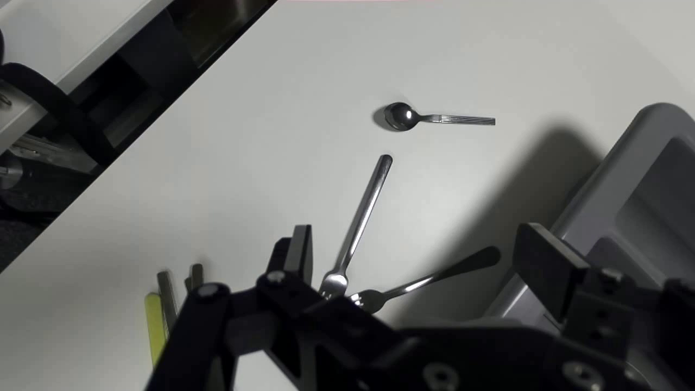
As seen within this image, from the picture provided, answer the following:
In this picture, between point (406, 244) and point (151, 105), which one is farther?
point (151, 105)

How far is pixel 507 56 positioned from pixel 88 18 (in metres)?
0.431

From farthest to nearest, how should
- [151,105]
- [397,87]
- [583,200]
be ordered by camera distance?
[151,105] > [397,87] > [583,200]

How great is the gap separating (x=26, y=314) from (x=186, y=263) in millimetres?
140

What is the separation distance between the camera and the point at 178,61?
519mm

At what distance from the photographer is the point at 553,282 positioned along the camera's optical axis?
130 mm

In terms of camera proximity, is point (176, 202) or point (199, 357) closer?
point (199, 357)

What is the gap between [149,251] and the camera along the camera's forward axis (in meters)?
0.351

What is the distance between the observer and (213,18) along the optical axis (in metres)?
0.807

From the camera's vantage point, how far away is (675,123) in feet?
1.123

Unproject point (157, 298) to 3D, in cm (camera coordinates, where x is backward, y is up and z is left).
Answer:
(-34.5, -9.7, 17.1)

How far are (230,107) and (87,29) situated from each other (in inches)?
5.54

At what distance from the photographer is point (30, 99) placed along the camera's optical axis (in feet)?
1.091

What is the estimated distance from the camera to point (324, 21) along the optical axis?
0.395 m

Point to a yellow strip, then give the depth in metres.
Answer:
[155, 326], 0.343 metres

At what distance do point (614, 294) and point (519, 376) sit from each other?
0.050m

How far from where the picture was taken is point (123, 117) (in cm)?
77.5

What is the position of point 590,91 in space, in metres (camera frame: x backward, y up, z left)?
(-0.443, 0.123, -0.296)
